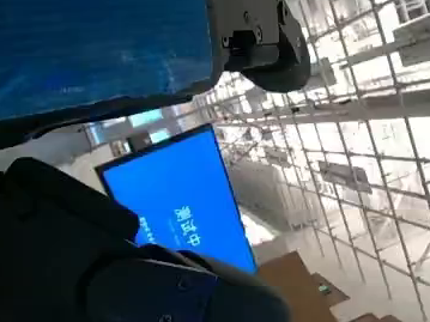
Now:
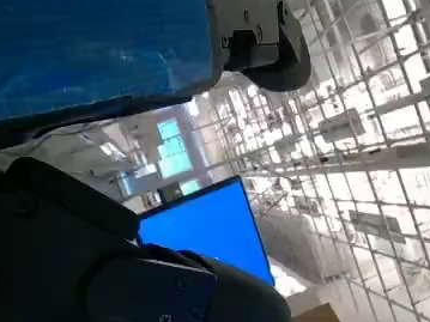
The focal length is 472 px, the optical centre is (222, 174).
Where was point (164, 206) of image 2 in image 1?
[133, 154]
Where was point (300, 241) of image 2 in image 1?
[269, 190]
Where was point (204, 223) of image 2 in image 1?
[174, 173]
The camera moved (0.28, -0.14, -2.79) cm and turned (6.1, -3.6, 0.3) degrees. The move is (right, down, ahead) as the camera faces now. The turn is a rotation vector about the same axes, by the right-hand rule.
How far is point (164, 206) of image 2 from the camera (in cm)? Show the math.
Same point in image 1: (133, 154)
Lens distortion: small
With the camera's turn undone = (133, 154) rotated by (-6.1, 3.6, -0.3) degrees = (163, 205)
Parallax in x = 163 − 164 = -1 px, too small to triangulate
Depth ≈ 124.6 cm
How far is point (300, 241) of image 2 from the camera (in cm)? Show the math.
Same point in image 1: (269, 190)
Lens distortion: small
With the camera's turn undone = (269, 190) rotated by (-6.1, 3.6, -0.3) degrees = (300, 241)
Parallax in x = 300 − 300 = 0 px, too small to triangulate
Depth ≈ 597.5 cm
